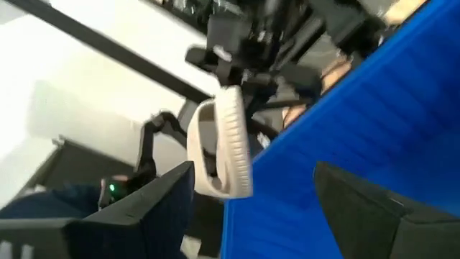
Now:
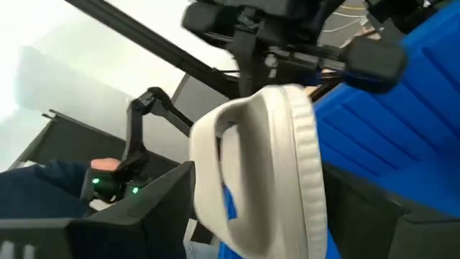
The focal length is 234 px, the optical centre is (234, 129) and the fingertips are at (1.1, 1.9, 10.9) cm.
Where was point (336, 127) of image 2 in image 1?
[313, 138]
